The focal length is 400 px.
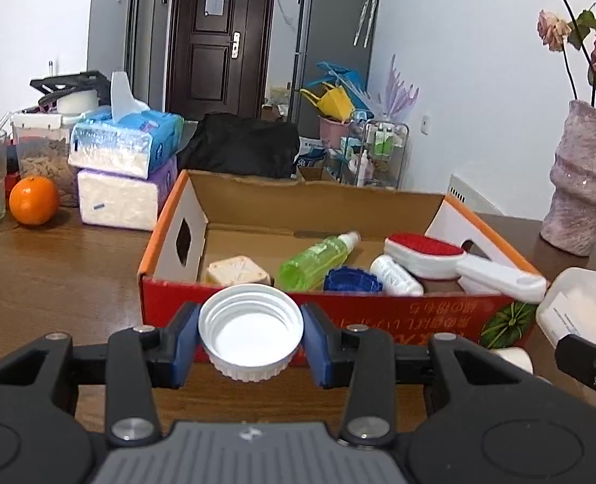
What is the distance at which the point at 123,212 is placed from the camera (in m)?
0.435

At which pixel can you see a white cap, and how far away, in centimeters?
(250, 330), 14.0 centimeters

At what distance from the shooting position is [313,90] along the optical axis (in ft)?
9.049

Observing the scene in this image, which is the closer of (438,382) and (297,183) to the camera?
(438,382)

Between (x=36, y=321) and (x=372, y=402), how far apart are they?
308mm

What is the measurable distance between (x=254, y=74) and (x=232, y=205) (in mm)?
4385

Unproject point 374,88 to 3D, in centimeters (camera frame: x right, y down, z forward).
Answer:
(56.9, -108.3, 270.8)

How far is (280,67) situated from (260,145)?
10.223 feet

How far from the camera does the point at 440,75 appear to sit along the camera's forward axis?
1703 millimetres

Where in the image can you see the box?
(309, 301)

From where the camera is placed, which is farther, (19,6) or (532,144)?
(19,6)

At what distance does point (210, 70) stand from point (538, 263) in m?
4.530

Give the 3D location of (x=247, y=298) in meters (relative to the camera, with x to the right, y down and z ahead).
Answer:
(-0.018, 0.020, 0.144)

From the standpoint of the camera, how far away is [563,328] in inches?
7.09

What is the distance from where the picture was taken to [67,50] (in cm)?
215.9

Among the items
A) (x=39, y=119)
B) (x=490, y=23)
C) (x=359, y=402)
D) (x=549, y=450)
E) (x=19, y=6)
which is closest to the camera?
(x=549, y=450)

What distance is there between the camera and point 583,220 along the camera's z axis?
0.546m

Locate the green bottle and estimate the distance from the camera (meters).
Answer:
[317,258], 0.386 meters

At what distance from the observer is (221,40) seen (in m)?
4.189

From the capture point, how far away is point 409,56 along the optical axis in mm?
2086
